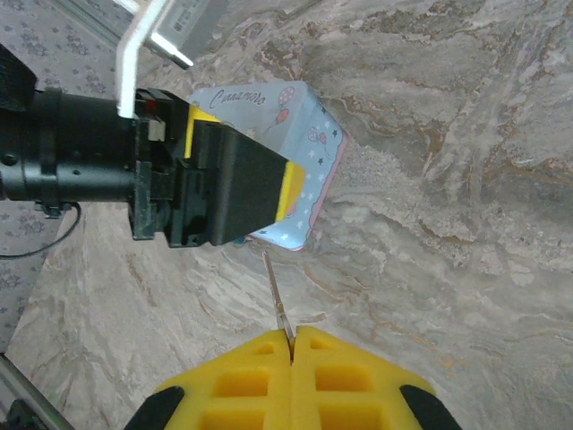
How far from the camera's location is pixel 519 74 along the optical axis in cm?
25.2

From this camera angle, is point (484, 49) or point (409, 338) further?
point (484, 49)

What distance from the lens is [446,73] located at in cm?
29.0

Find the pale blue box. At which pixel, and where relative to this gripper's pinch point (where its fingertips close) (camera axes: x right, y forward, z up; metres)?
(309, 134), offset (0.015, 0.175, 0.097)

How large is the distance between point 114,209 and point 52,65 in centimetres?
40.1

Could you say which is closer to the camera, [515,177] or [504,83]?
[515,177]

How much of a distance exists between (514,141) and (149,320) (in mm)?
401

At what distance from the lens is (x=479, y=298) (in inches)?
8.56

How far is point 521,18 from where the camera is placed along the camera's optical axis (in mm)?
267

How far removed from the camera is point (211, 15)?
0.150 metres

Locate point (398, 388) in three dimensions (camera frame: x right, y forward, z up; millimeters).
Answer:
(20, 63, -31)

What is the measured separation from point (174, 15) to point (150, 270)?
0.363 m

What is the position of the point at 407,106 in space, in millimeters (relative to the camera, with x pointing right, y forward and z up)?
(103, 300, 93)

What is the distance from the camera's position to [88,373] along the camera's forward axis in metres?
0.447

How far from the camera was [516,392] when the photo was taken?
0.626ft

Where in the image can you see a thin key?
(276, 300)

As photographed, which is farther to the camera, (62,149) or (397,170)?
(397,170)

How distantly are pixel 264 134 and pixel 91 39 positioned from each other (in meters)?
0.753

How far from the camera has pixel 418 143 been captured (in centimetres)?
28.2
